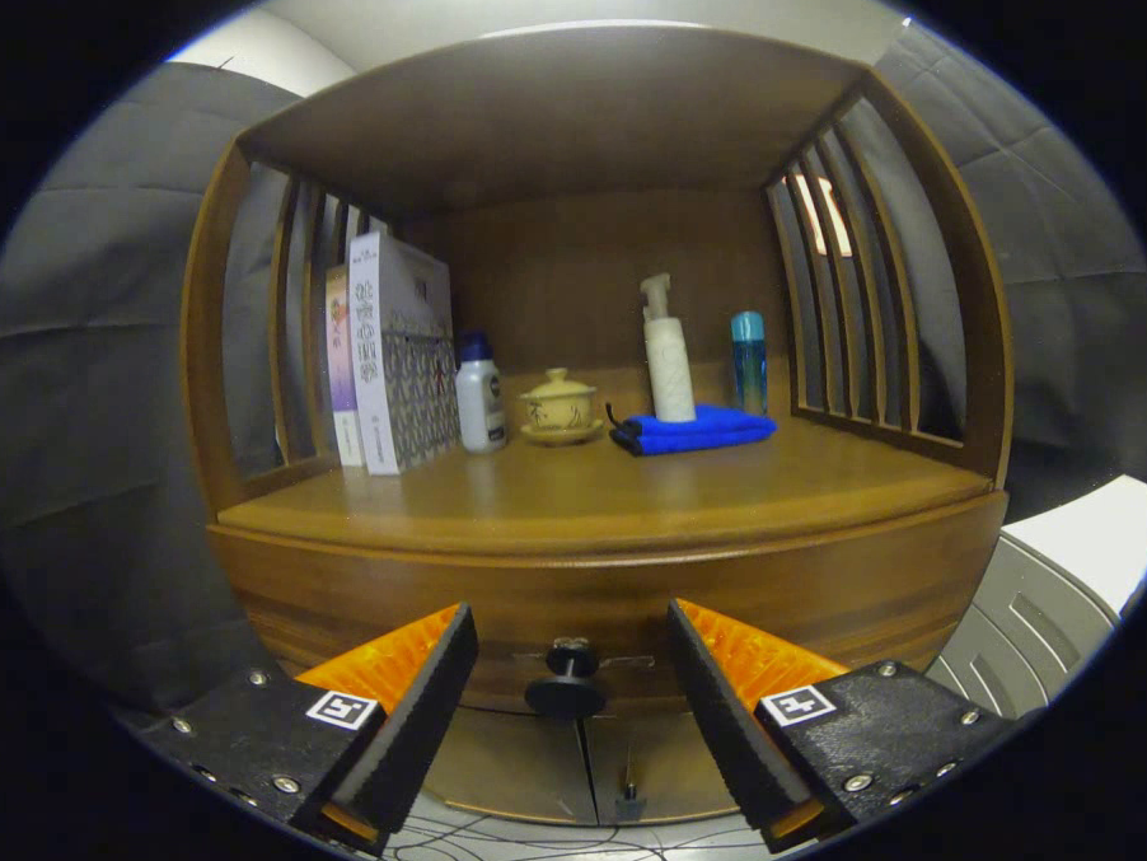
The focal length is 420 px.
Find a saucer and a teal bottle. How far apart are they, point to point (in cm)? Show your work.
Saucer: pixel (563, 439), depth: about 41.0 cm
Teal bottle: pixel (748, 359), depth: about 40.2 cm
Difference across the image: about 21.6 cm
Depth difference = 41.0 - 40.2 = 0.8 cm
Straight-line distance = sqrt(difference across the image^2 + depth difference^2) = sqrt(21.6^2 + 0.8^2) = 21.6 cm
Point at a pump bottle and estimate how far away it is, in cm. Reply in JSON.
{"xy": [668, 352], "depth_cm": 42.1}
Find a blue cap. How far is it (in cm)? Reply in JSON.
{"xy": [474, 349], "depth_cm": 39.7}
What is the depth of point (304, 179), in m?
0.29
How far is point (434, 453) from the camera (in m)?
0.41
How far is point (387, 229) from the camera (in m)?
0.48
